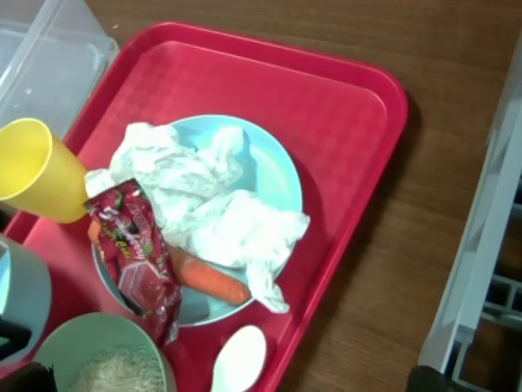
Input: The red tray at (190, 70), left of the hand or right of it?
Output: left
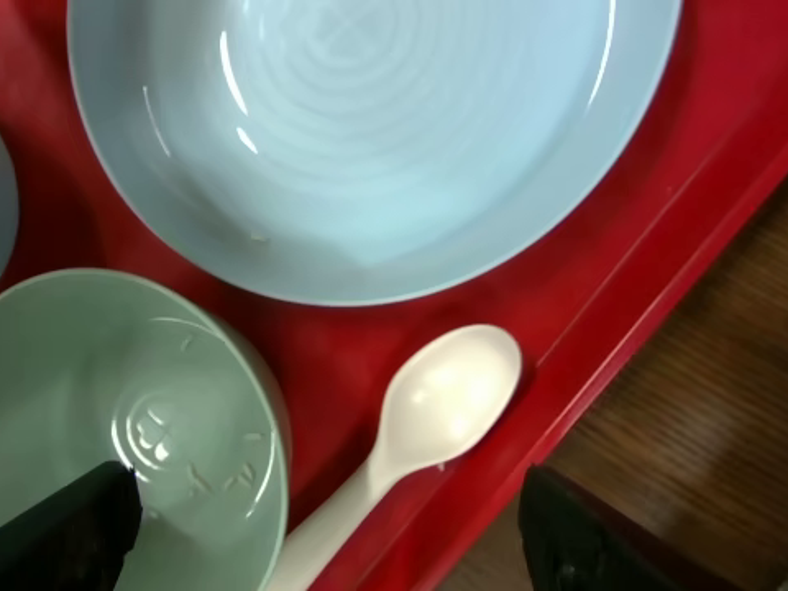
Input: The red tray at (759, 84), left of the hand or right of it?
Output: right
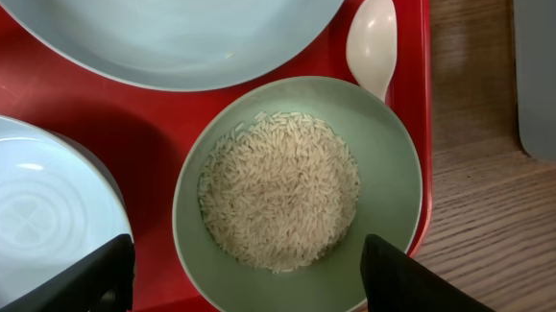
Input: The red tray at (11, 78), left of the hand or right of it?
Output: left
